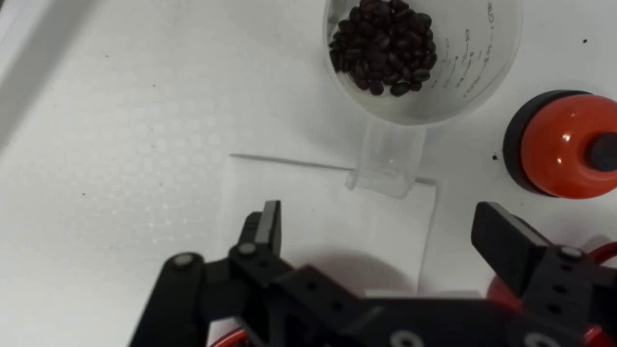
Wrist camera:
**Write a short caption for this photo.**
Robot gripper near a cup of dark beans

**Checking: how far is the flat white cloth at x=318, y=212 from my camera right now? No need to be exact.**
About 25 cm

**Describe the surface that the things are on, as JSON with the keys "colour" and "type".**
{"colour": "white", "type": "flat surface"}

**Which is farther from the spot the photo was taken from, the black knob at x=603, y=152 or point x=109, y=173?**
Point x=109, y=173

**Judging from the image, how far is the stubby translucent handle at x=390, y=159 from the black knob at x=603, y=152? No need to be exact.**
About 12 cm

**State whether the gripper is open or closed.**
The gripper is open.

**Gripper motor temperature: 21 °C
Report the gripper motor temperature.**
21 °C

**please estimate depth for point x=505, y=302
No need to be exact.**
About 24 cm

